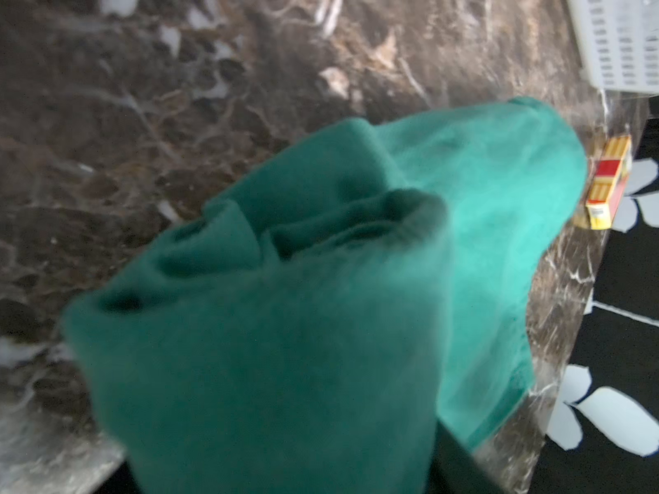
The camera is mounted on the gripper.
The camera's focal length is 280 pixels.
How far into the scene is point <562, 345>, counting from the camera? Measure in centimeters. 46.2 cm
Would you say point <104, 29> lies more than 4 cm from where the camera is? yes
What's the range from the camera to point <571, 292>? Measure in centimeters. 43.9 cm
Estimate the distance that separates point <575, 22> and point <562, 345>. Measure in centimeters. 41.2 cm
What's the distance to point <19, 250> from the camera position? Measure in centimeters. 6.5 cm
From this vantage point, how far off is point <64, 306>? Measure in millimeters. 73 mm
